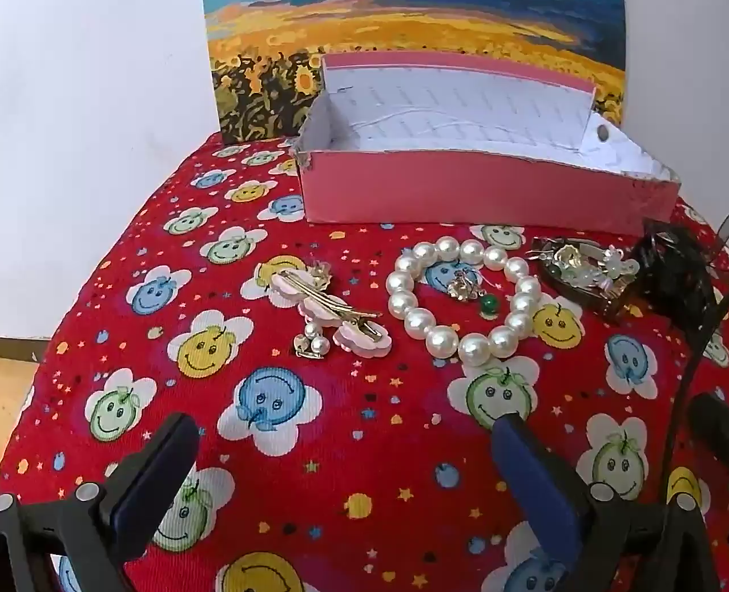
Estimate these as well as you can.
From the camera, how far is pixel (549, 316)? (in inches)
6.1 inches.
From the camera, how far is pixel (85, 363)? (in inches)
5.5 inches.
From the camera, how far is pixel (190, 302)? (in inches)
6.6 inches.
From the camera, how far is pixel (482, 241)? (in inches)
7.7 inches.
From the camera, how far is pixel (282, 240)? (in inches)
7.9 inches.
From the camera, how far is pixel (79, 322)? (in inches)
6.3 inches.
the depth at pixel (97, 247)? (in inches)
20.0 inches.
What distance separates pixel (79, 322) from pixel (482, 241)? (in inches)
9.6 inches.
